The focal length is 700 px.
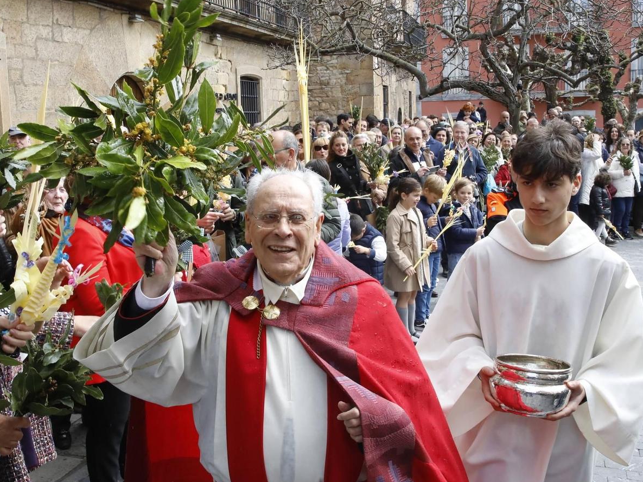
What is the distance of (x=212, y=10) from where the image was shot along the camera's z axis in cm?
1384

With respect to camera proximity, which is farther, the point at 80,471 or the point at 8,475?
the point at 80,471

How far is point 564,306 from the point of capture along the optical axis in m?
2.53

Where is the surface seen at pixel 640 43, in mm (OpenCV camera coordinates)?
(8486, -5266, 18371)

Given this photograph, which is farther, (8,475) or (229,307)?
(8,475)

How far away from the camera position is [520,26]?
1294cm

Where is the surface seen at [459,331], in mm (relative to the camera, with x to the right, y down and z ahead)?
(535, 350, 2730)

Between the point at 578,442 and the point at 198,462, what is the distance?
4.41 ft

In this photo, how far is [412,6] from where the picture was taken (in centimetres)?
2463

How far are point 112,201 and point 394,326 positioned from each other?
3.30 feet

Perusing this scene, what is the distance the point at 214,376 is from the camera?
7.03 feet

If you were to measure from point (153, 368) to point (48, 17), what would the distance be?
9.09 m

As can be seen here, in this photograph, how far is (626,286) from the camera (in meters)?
2.51

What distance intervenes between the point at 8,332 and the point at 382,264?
4.55 meters

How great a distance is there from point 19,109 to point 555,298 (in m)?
8.42

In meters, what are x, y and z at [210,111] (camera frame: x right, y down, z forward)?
(-0.29, -0.34, 1.82)

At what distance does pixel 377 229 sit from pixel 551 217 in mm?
4435

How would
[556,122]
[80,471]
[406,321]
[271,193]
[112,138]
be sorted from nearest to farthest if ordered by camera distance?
[112,138], [271,193], [556,122], [80,471], [406,321]

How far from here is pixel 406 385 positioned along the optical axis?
220 centimetres

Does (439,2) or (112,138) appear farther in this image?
(439,2)

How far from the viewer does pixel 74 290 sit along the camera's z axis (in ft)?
11.3

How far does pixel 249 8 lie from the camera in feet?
51.9

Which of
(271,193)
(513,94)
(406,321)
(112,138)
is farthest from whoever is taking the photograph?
(513,94)
